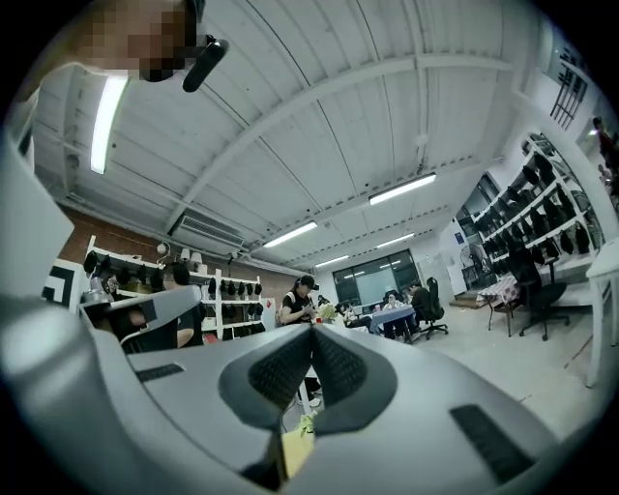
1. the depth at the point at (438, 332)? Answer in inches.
Approximately 88.0 in
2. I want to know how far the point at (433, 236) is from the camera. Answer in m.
Approximately 4.641 m
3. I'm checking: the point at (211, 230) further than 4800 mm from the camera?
No
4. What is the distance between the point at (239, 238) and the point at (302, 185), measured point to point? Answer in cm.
Approximately 174.3 cm
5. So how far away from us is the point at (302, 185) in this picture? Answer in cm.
Approximately 222.0 cm
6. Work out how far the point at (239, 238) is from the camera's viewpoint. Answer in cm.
Approximately 292.6 cm
